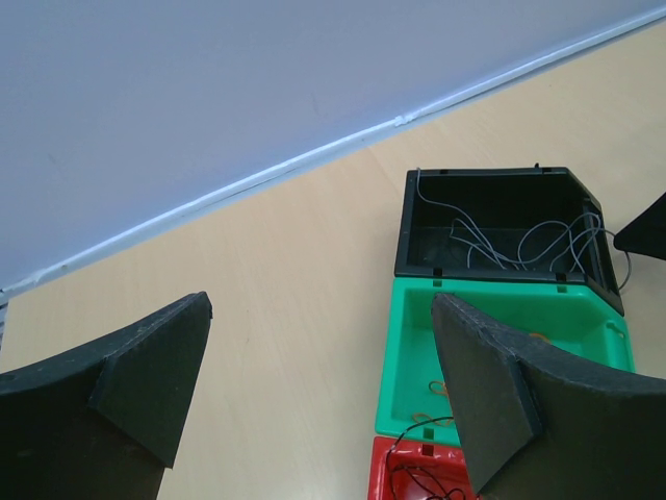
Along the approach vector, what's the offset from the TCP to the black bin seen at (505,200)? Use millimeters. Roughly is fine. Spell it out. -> Two hundred four millimetres.
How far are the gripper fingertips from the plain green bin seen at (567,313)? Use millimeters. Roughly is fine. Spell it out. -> Two hundred thirty-nine millimetres.
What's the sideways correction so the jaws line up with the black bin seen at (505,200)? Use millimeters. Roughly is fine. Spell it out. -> One hundred sixty-nine millimetres to the right.
